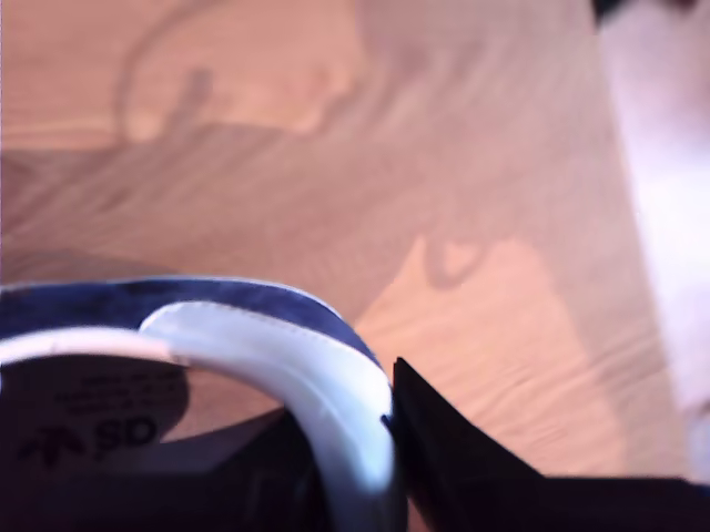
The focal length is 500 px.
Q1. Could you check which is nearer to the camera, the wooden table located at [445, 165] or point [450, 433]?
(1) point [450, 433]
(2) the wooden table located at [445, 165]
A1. 1

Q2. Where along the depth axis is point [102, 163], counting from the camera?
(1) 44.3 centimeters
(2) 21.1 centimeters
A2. 2

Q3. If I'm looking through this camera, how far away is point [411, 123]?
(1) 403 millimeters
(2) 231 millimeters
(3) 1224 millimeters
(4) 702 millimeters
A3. 2

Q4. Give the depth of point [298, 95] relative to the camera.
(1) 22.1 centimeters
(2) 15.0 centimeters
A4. 1

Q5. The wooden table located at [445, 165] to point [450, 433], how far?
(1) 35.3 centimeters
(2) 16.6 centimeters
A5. 2

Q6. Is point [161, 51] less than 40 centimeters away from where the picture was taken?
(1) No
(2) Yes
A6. 2

